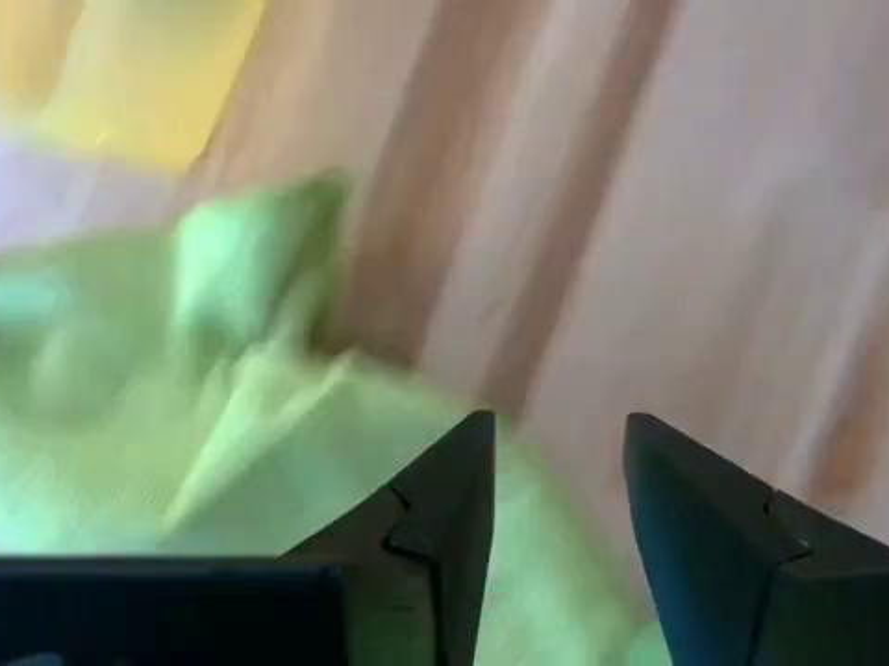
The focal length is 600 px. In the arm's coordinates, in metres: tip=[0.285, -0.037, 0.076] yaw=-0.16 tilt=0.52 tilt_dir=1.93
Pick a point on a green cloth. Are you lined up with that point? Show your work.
Green cloth: at (89, 369)
Spot straight below the gripper: (625, 422)
Error right in the image ≈ -0.199 m
Error up in the image ≈ 0.019 m
Image right, in the arm's axes = (cos(yaw), sin(yaw)) = (cos(-0.16), sin(-0.16)) = (0.987, -0.159)
Image up, in the arm's axes = (-sin(yaw), cos(yaw)) = (0.159, 0.987)
Move = error right × image right + error up × image up = -0.199 × (0.987, -0.159) + 0.019 × (0.159, 0.987) = (-0.193, 0.050) m
Goal = tip + move = (0.285, -0.037) + (-0.193, 0.050) = (0.092, 0.013) m
Distance to move = √((-0.193)² + 0.050²) = 0.199 m
Lined up (within 0.02 m)? 0.199 ≥ 0.02, so no
